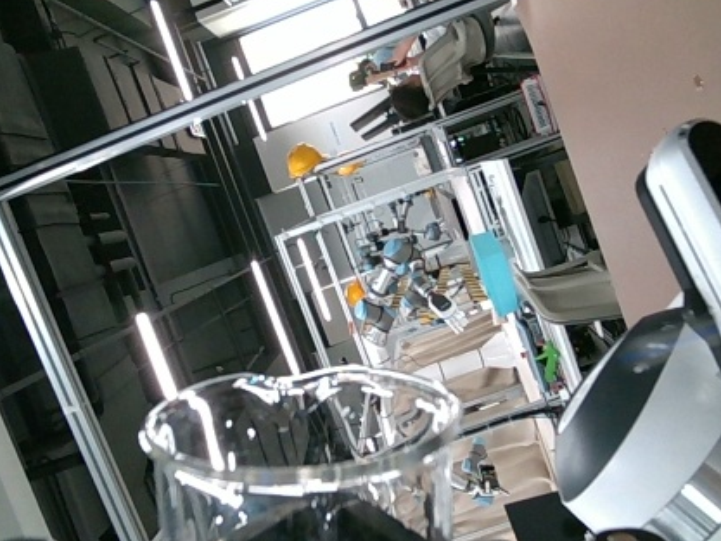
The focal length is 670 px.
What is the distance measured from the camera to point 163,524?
105 millimetres

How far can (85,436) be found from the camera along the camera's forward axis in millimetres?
1426

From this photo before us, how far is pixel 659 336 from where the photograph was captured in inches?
9.14

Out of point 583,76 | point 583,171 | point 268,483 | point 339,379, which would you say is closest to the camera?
point 268,483

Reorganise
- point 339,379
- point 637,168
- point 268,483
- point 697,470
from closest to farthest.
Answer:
point 268,483
point 339,379
point 697,470
point 637,168

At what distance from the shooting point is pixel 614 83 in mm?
922

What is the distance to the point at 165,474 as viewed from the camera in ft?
0.338

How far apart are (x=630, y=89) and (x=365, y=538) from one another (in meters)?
0.896

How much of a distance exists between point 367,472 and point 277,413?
0.135 feet

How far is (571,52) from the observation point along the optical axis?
1054mm

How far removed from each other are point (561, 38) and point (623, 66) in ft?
0.795

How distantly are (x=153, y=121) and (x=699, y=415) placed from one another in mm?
1272

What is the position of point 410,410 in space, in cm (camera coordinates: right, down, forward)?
(1.0, 2.7, 12.8)

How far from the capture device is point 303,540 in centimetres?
9.6

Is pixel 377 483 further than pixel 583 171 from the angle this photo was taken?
No

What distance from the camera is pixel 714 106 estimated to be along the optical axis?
2.174 feet

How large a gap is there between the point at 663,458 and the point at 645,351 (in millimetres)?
38

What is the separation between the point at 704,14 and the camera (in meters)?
0.618

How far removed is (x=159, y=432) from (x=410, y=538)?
4.7 cm

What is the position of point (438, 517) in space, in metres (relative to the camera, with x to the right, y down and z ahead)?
(0.012, 0.038, 0.103)

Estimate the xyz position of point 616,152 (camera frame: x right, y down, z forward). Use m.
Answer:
(0.397, -0.182, 1.019)

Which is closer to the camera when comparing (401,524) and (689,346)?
(401,524)

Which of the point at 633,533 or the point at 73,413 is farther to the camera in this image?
the point at 73,413
